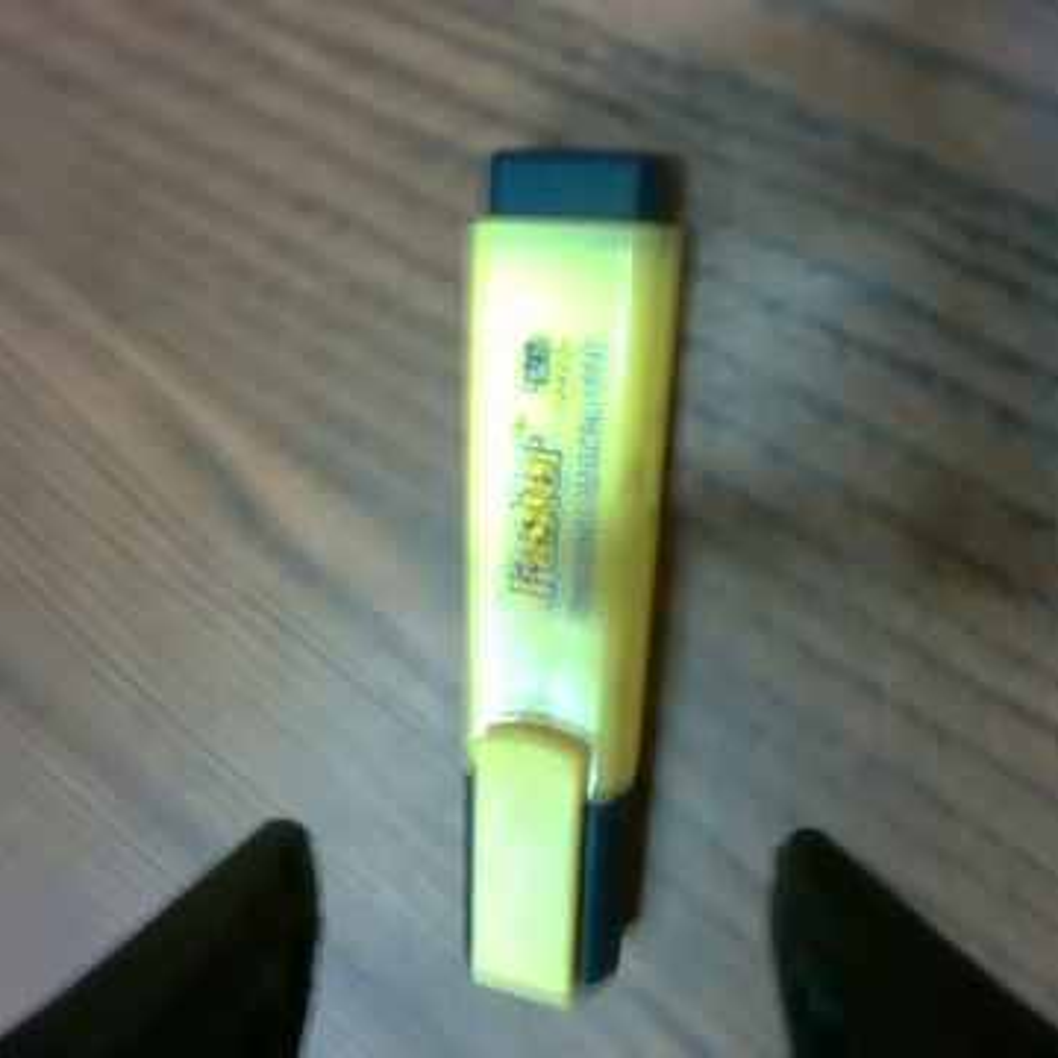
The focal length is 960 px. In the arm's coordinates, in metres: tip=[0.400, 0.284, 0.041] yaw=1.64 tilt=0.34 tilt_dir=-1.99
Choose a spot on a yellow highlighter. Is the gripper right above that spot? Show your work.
Yellow highlighter: at (577, 248)
Where the gripper would land: (631, 722)
Offset right in the image ≈ -0.008 m
Offset up in the image ≈ 0.061 m
Image right, in the arm's axes = (cos(yaw), sin(yaw)) = (cos(1.64), sin(1.64)) = (-0.069, 0.998)
Image up, in the arm's axes = (-sin(yaw), cos(yaw)) = (-0.998, -0.069)
Move = offset right × image right + offset up × image up = -0.008 × (-0.069, 0.998) + 0.061 × (-0.998, -0.069) = (-0.060, -0.012) m
New position = tip + move = (0.400, 0.284) + (-0.060, -0.012) = (0.340, 0.272) m
Length of the move = √((-0.060)² + (-0.012)²) = 0.061 m
Lined up (within 0.02 m)? 0.061 ≥ 0.02, so no
